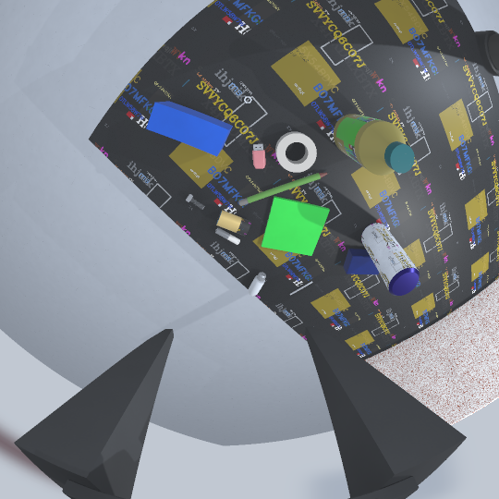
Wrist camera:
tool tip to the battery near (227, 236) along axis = 0.277m
